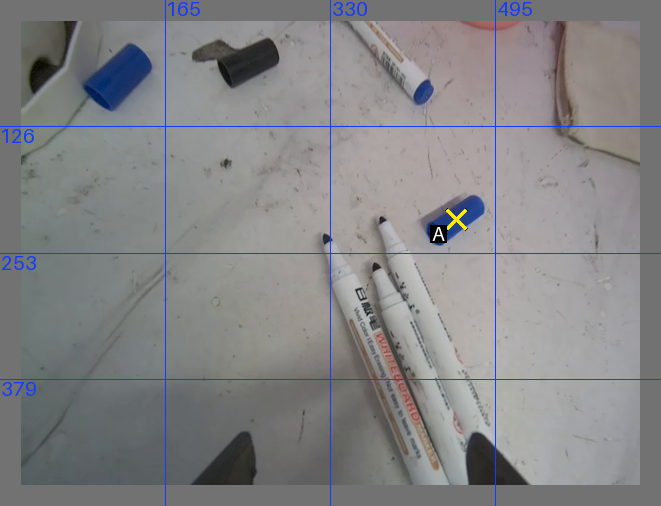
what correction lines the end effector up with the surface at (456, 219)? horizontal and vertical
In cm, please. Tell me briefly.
Move 5.3 centimetres to the right and 4.3 centimetres up to align with the surface at (456, 219).

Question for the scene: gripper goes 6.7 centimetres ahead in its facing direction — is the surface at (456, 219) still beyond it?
Yes.

